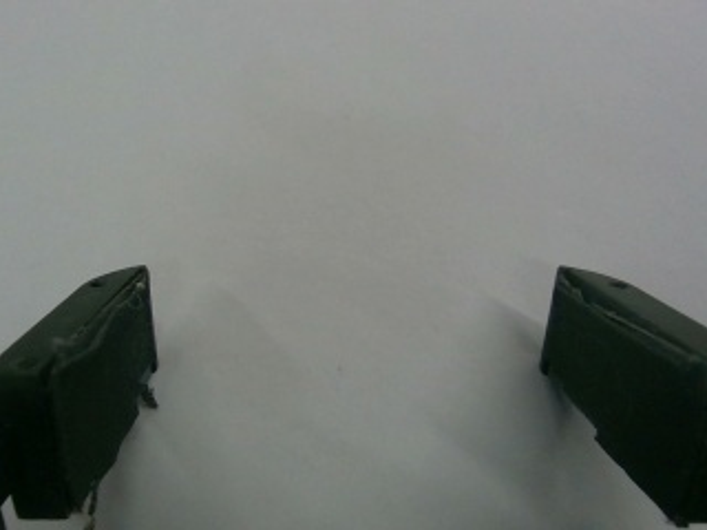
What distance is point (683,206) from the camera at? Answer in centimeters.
approximately 13.0 cm
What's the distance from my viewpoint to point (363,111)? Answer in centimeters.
approximately 13.8 cm
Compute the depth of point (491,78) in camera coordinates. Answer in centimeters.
approximately 14.8 cm
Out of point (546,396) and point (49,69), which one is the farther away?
point (49,69)
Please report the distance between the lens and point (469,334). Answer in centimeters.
approximately 10.9 cm
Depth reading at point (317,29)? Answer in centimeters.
approximately 15.3 cm
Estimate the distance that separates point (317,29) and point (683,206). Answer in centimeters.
approximately 11.6 cm
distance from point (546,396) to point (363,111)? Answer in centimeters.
approximately 8.7 cm
